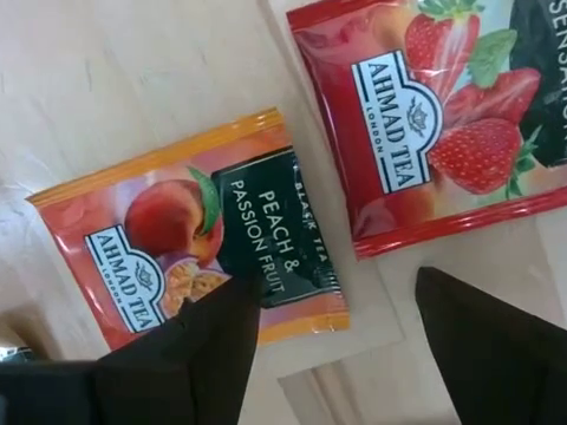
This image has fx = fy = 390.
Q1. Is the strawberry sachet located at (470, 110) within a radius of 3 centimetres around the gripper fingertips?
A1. Nope

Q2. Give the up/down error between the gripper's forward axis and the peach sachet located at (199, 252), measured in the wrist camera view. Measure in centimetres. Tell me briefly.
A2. It's 0.9 centimetres up.

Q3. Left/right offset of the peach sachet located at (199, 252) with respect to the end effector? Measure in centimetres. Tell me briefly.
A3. 3.9 centimetres to the left.

